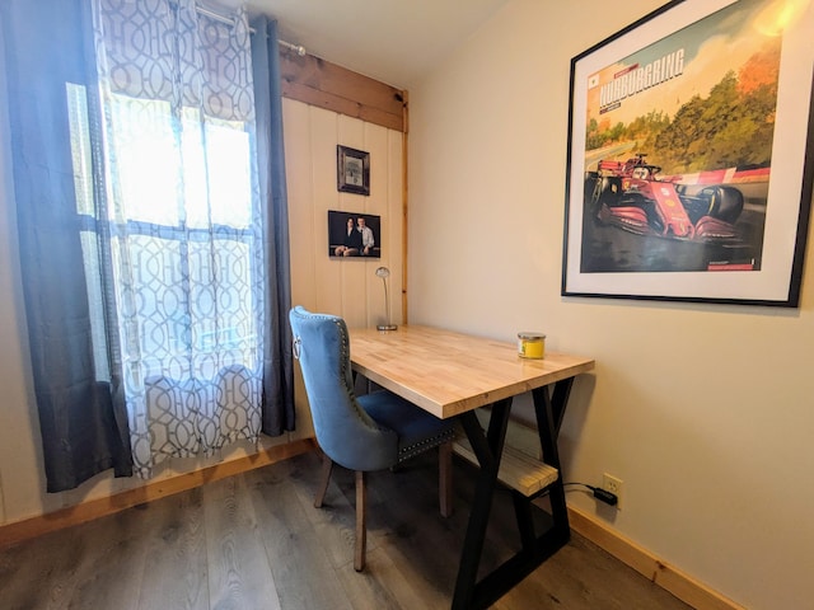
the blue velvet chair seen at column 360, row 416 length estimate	0.91 m
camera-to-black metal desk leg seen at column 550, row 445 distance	1.52 m
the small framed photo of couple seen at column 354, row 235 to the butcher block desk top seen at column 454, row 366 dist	1.19 m
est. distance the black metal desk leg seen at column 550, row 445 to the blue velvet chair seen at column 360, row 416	0.74 m
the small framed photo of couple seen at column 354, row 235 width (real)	0.31 m
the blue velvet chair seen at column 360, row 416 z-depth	1.38 m
